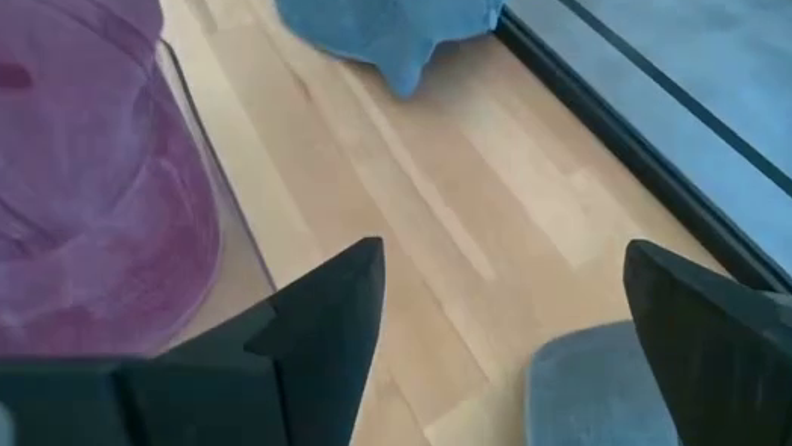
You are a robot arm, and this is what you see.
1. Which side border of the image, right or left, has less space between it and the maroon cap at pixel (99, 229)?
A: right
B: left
B
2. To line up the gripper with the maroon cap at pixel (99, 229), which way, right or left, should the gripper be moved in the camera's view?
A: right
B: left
B
